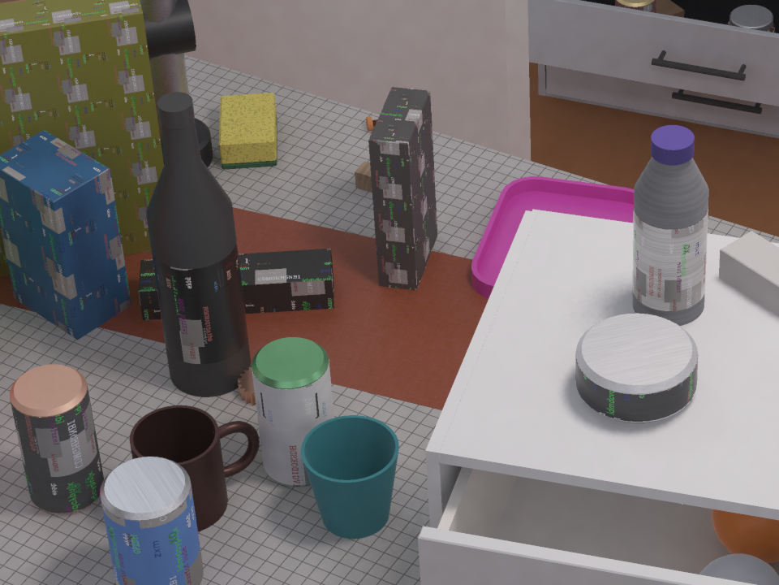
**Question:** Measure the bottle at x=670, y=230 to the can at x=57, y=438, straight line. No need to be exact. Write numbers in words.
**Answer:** two feet

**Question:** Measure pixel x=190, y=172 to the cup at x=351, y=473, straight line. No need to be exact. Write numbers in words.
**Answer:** one foot

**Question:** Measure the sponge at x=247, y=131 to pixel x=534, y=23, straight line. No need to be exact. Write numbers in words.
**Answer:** five feet

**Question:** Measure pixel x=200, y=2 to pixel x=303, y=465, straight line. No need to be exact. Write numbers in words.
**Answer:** six feet

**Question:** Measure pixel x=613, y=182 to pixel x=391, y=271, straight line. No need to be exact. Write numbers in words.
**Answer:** six feet

